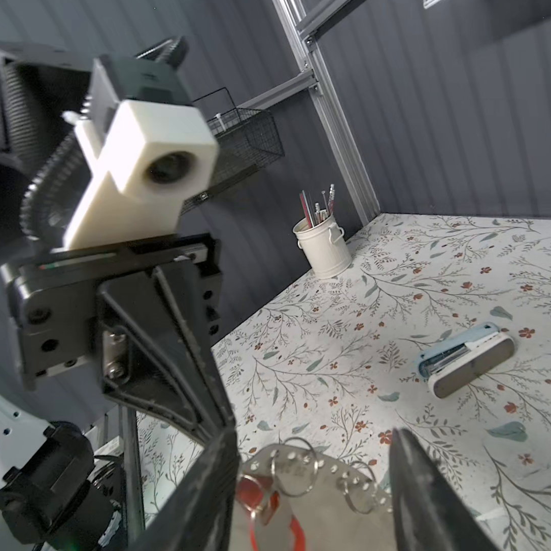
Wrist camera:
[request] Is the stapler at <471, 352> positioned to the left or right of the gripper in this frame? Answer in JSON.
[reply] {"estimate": "right"}
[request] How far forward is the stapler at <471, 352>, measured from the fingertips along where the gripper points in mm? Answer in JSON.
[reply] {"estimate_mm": 226}
